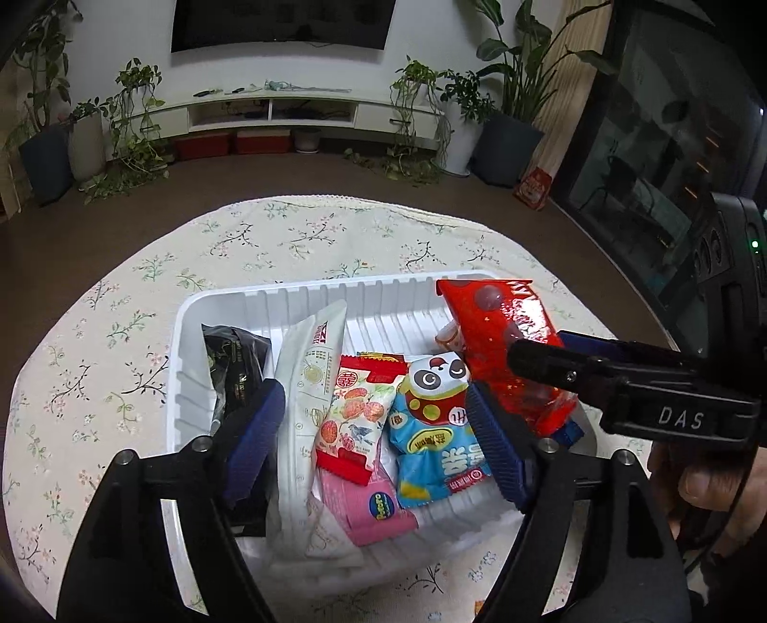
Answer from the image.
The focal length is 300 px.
If this photo were converted to a disparity image with closer points shown lighter, which would be darker, the small red-and-white packet at (366,384) or the long white pouch? the small red-and-white packet
If this photo were flipped upside down, would the small red-and-white packet at (366,384) appear above the long white pouch? no
